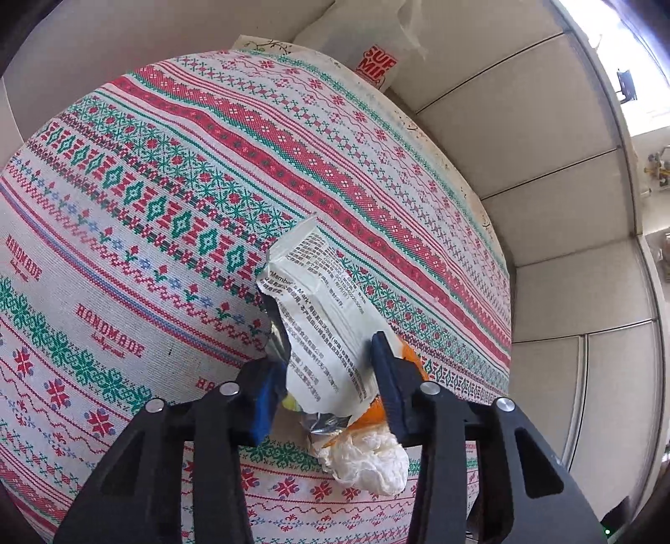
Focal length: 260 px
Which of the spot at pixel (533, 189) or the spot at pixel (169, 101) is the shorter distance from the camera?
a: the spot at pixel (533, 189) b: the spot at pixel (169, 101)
b

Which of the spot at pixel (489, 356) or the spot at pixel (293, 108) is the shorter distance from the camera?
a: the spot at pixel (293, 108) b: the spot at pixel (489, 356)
a

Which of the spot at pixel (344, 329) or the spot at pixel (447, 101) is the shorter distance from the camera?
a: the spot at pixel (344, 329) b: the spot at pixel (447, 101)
a

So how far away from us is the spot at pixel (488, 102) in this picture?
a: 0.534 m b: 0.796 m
a

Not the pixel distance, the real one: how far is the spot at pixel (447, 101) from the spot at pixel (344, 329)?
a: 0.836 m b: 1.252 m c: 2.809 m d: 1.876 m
a

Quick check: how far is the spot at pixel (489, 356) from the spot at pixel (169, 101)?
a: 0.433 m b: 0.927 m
a

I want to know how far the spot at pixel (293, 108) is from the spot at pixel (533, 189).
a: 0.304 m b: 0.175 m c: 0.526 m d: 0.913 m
d

